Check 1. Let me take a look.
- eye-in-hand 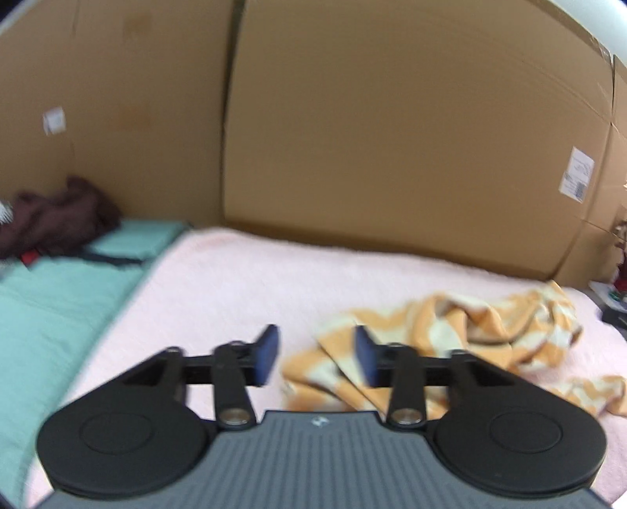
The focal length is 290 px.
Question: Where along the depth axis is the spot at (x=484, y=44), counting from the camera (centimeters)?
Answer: approx. 28.2 cm

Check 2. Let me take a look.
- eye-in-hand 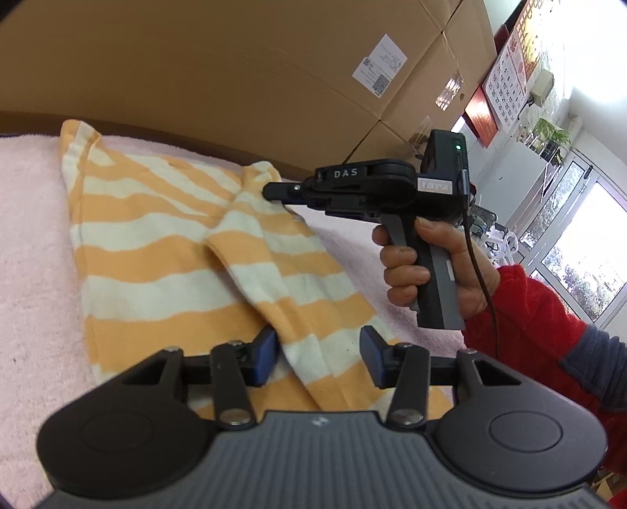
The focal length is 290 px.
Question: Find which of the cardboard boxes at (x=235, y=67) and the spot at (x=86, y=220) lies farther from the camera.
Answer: the cardboard boxes at (x=235, y=67)

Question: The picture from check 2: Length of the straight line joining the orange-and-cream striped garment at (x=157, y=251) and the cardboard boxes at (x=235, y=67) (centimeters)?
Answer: approx. 24.6 cm

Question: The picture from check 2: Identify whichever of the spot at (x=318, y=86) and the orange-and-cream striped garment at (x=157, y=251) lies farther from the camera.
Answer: the spot at (x=318, y=86)

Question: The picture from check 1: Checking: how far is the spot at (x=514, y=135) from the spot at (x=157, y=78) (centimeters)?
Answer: approx. 56.7 cm

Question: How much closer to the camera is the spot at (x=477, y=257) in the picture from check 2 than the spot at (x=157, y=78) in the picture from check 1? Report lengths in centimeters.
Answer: 10.7 cm

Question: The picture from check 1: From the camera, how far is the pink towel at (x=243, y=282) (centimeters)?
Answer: approx. 35.5 cm

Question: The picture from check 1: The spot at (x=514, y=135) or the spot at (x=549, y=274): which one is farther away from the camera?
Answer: the spot at (x=549, y=274)

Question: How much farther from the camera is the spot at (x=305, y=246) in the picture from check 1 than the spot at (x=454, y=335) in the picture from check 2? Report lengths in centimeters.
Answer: 13.7 cm

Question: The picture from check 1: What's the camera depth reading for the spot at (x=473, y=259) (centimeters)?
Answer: approx. 47.8 cm

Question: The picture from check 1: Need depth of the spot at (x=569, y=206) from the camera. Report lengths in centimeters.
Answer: approx. 39.8 cm

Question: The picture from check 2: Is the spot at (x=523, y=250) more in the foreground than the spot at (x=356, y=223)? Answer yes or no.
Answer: no

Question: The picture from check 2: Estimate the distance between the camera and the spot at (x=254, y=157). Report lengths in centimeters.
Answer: approx. 39.3 cm

